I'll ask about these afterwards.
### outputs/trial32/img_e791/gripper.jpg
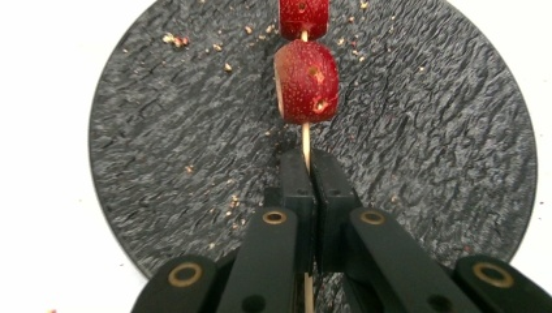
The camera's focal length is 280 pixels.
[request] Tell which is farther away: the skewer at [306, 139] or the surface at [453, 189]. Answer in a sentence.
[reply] The surface at [453, 189] is the more distant one.
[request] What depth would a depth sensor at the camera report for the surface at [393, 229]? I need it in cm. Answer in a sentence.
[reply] I'd say 6.6 centimeters.
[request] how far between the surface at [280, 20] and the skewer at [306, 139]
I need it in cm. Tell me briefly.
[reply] Just about 4.9 centimeters.
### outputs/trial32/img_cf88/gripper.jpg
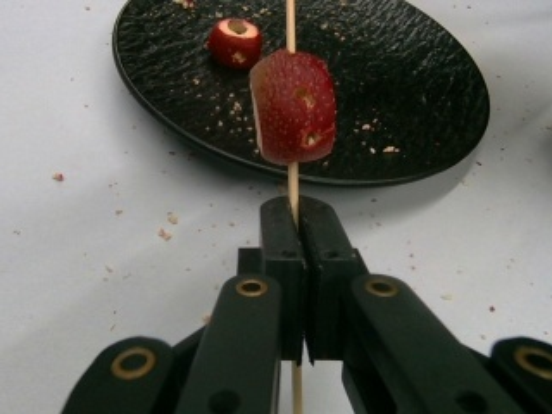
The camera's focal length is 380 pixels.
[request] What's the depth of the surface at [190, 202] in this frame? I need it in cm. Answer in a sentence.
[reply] The depth is 16.1 centimeters.
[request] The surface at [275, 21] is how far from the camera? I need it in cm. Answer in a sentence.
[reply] That's 24.7 centimeters.
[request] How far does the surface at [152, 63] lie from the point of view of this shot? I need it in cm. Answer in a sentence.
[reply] It's about 18.5 centimeters away.
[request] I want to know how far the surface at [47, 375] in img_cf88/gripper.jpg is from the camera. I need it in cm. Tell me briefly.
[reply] Roughly 11.3 centimeters from the viewpoint.
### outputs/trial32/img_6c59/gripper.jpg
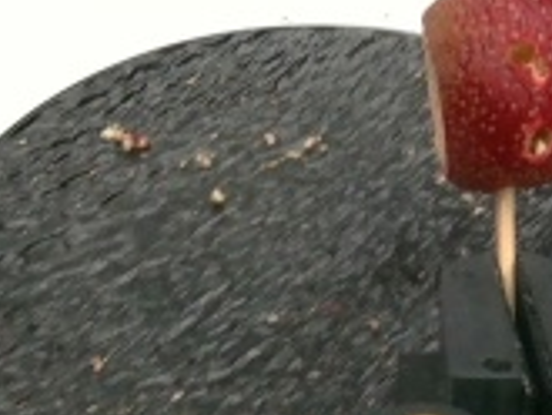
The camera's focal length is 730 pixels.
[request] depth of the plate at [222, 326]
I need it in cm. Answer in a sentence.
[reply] It's roughly 18.4 centimeters from the lens.
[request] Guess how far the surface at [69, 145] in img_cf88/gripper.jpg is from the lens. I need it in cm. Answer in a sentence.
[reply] It's roughly 16.7 centimeters from the lens.
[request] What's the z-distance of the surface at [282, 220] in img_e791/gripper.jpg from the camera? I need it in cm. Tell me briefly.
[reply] 7.1 centimeters, roughly.
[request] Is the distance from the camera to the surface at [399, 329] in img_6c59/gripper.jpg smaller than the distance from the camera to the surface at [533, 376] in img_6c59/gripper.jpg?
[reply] No.
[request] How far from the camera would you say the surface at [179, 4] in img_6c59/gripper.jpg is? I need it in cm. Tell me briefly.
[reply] 30.7 centimeters from the camera.
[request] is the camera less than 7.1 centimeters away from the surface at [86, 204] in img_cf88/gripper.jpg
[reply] No.
